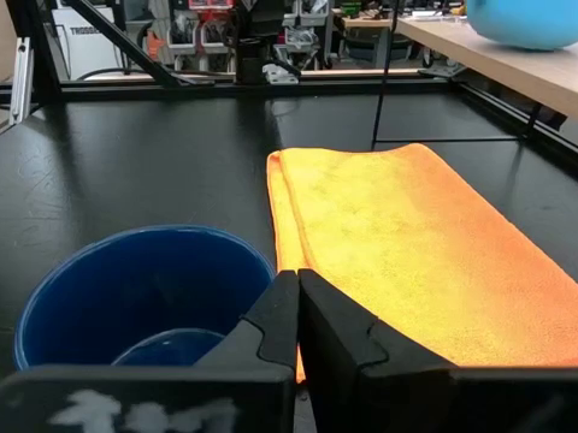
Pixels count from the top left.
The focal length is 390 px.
From where the picture was taken, pixel (x=263, y=33) is about 25.2 in away.
The actual distance between pixel (x=395, y=123) and pixel (x=231, y=126) is close to 9.5 in.
Seen from the camera, pixel (x=397, y=194) lies at a depth of 15.7 in.
